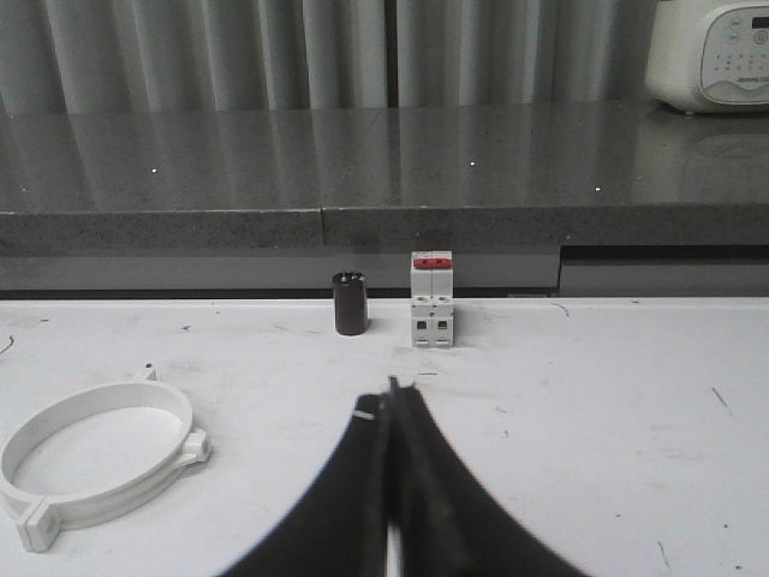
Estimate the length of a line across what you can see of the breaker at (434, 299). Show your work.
Real span ≈ 3.4 cm
Endpoints: (411, 299), (452, 299)
Span in pixels = 452 - 411 = 41 px
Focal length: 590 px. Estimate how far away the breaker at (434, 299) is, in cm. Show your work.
Distance = focal length · real span / span in pixels = 590 · 3.4 / 41 = 48.9 cm
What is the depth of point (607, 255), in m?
0.57
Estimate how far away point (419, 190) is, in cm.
61.1
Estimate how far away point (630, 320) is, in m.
0.54
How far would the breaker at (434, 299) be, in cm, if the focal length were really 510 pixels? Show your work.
Distance = focal length · real span / span in pixels = 510 · 3.4 / 41 = 42.3 cm
